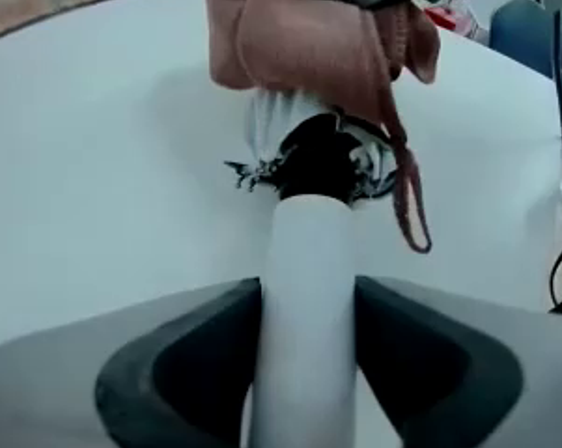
If I drew a straight line from pixel (83, 224) to pixel (273, 137), how long would it be?
[A] 11.2 cm
[B] 5.2 cm
Answer:
A
which is nearer, pixel (273, 137) or pixel (372, 55)
[A] pixel (372, 55)
[B] pixel (273, 137)
Answer:
A
I want to know how far pixel (83, 224) is from the camera.
[A] 14.0 cm
[B] 9.2 cm
[C] 6.1 cm
[D] 4.0 cm
Answer:
A
What's the distance from my viewpoint to pixel (75, 53)?
[A] 34.2 cm
[B] 23.6 cm
Answer:
B
From the camera, how far is pixel (325, 86)?
[A] 5.0 cm
[B] 9.3 cm
[C] 17.2 cm
Answer:
B
What's the depth to pixel (441, 323)?
[A] 7.4 cm
[B] 14.8 cm
[C] 3.7 cm
Answer:
A
